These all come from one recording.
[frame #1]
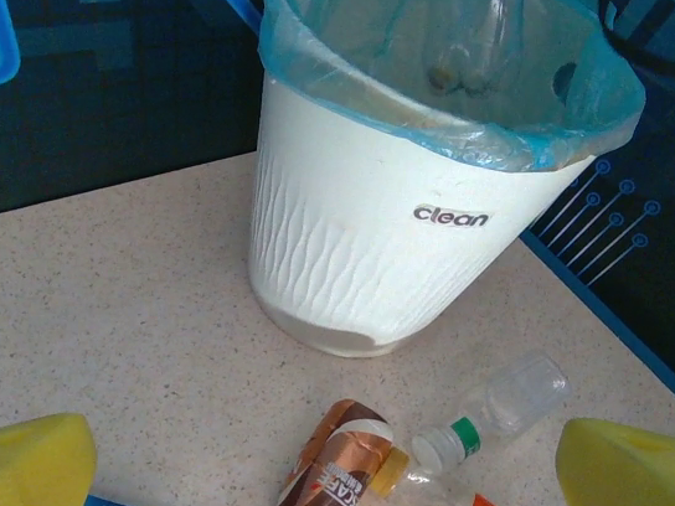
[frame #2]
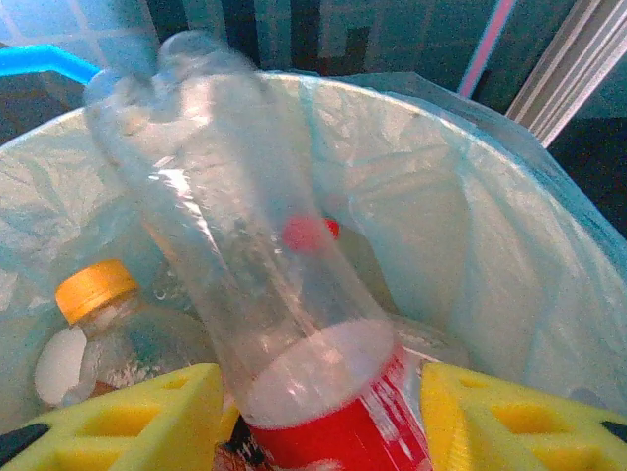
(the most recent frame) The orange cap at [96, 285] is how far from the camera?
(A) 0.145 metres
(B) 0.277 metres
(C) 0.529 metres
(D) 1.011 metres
A
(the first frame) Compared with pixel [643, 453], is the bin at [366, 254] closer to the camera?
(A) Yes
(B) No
B
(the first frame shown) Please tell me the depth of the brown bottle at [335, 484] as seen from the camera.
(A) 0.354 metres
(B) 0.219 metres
A
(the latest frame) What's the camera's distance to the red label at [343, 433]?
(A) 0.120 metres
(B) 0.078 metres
A
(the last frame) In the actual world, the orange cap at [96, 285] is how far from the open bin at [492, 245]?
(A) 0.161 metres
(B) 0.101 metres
A
